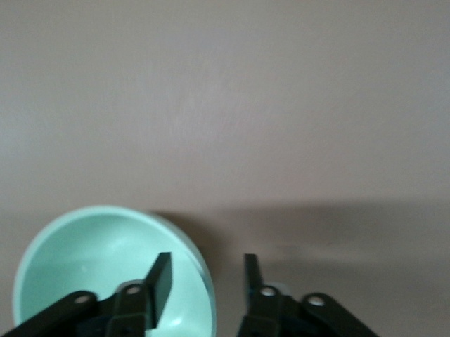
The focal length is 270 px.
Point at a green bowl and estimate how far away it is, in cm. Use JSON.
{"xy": [95, 248], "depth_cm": 20.8}
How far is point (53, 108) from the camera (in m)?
0.23
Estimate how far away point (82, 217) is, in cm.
18.5
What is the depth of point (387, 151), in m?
0.20
